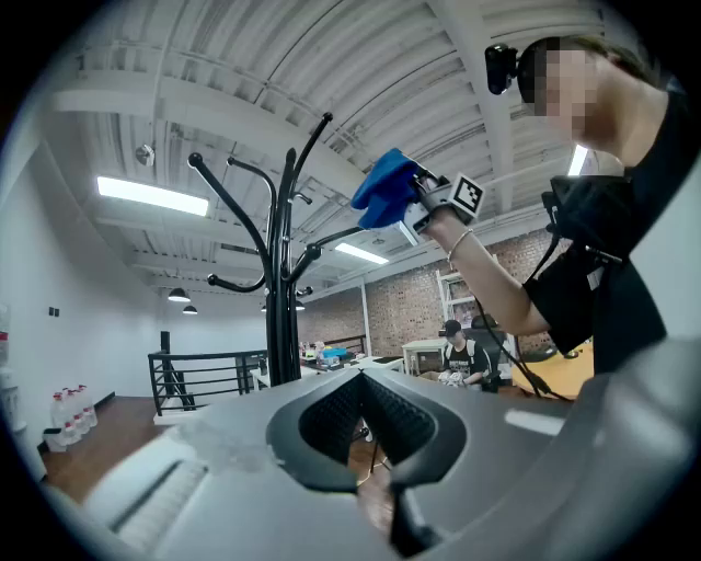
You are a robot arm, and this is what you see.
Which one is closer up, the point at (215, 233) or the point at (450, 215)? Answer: point at (450, 215)
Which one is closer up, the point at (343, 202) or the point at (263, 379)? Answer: point at (263, 379)
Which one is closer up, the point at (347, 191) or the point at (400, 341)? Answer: point at (347, 191)
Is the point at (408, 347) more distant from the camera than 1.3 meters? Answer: Yep.
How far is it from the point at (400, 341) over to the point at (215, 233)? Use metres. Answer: 4.19
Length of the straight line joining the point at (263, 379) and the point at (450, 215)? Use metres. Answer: 2.07
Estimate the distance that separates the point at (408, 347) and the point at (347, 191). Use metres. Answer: 2.74
